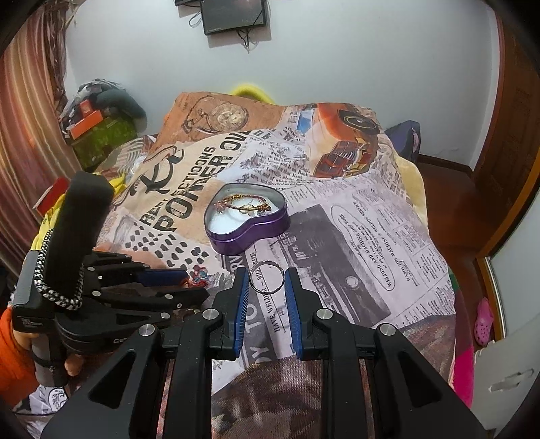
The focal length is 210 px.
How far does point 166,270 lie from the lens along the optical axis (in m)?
0.196

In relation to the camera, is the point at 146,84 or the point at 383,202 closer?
the point at 383,202

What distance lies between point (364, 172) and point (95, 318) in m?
0.415

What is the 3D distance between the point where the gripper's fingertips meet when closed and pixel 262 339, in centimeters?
7.0

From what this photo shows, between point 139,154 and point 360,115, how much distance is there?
102.5 centimetres

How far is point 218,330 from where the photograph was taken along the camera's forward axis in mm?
73

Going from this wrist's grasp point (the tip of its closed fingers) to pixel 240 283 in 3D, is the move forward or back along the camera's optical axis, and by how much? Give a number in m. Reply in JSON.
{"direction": "back", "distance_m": 0.025}

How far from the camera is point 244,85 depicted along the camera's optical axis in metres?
1.191

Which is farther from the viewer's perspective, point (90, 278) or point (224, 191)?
point (224, 191)

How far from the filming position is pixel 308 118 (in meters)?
0.631

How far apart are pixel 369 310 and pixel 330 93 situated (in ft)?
4.604

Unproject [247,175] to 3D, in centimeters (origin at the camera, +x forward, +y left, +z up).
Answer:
(32.1, 2.3, 7.5)

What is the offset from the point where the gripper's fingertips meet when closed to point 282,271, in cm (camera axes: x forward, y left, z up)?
(7.7, -1.9, -1.2)

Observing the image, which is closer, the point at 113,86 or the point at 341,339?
the point at 341,339

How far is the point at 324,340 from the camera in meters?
0.067

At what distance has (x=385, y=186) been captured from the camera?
328mm

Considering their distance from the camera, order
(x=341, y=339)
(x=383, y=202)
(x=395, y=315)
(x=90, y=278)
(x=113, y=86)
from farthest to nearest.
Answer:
1. (x=113, y=86)
2. (x=383, y=202)
3. (x=395, y=315)
4. (x=90, y=278)
5. (x=341, y=339)

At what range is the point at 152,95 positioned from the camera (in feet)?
4.102

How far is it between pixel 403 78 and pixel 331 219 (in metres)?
1.458

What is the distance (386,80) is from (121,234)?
62.29 inches

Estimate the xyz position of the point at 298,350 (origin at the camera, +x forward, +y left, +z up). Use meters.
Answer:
(0.067, -0.013, -0.047)

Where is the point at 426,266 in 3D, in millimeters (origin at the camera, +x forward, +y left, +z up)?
(188, -194, -52)

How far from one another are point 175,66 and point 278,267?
1.592 metres

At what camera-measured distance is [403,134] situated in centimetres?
103.2

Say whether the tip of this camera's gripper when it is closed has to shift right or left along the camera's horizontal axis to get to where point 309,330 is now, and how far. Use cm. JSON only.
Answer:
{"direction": "right", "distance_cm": 1.7}

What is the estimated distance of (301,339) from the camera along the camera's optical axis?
0.225 feet

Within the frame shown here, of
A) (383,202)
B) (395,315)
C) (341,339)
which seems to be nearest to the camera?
(341,339)
